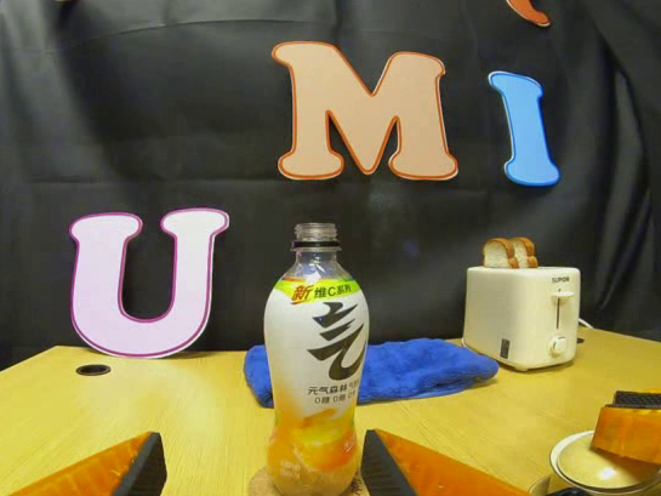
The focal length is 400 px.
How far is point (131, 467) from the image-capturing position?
9.5cm

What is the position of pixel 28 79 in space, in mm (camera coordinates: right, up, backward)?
(-566, 398, -520)

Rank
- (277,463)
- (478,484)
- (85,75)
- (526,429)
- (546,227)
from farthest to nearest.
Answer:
1. (546,227)
2. (85,75)
3. (526,429)
4. (277,463)
5. (478,484)

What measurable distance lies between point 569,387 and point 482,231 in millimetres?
414

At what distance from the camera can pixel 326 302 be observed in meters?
0.200

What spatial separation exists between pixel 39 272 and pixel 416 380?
63.9 centimetres

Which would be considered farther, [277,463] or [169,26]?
[169,26]

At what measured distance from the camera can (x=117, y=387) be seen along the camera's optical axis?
40.9 cm

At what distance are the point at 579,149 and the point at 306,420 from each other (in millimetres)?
979

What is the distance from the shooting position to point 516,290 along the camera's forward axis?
50.7 cm

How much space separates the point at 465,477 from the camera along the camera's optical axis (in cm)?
9.9

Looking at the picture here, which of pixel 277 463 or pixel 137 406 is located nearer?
pixel 277 463

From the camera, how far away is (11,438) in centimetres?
22.5

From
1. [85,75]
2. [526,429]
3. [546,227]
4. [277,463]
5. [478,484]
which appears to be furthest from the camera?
[546,227]

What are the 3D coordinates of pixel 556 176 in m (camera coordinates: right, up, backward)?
(0.540, 0.195, -0.794)

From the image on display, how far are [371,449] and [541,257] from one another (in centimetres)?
78.8

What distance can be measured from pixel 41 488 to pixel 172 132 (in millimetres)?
665

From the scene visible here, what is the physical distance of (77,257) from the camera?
56.9 cm

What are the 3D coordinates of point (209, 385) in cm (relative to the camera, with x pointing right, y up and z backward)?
(-15.3, -20.3, -45.7)

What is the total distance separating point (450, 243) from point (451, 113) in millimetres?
305

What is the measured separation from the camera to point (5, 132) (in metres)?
0.499

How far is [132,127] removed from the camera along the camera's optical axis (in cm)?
60.2

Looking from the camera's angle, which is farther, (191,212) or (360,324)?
(191,212)
